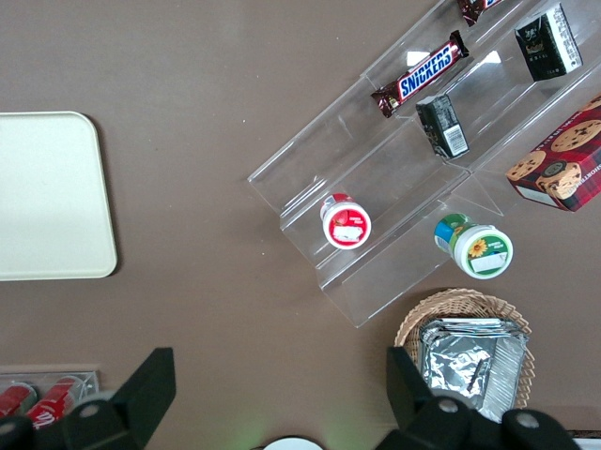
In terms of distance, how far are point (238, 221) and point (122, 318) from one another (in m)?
0.258

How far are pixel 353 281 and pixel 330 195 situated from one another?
0.482 ft

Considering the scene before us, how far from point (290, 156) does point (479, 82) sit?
0.940 ft

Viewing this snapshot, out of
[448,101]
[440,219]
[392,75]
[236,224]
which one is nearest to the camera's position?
[448,101]

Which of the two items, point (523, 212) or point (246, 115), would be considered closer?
point (246, 115)

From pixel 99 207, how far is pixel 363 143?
41.1cm

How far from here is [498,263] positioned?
359 mm

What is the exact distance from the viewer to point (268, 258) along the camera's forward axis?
596 millimetres

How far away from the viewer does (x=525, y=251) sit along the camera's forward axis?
1.979 ft

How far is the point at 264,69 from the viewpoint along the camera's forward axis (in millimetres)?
523

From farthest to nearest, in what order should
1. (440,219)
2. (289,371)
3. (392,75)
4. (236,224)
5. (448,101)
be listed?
(289,371), (236,224), (392,75), (440,219), (448,101)

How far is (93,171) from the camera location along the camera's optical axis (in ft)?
1.809

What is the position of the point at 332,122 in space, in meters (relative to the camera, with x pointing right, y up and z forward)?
(0.039, 0.146, 0.542)

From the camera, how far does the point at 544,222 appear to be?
1.946 ft

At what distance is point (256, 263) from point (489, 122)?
16.12 inches

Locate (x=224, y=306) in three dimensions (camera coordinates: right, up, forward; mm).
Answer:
(-135, -139, 616)

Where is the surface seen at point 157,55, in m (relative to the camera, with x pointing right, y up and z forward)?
(-0.205, 0.229, 0.515)

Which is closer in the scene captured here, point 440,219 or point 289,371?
point 440,219

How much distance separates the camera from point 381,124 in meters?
0.547

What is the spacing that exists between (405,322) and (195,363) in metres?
0.359

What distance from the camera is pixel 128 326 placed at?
62.4 centimetres

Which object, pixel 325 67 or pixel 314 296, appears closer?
pixel 325 67

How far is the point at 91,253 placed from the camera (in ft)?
1.919
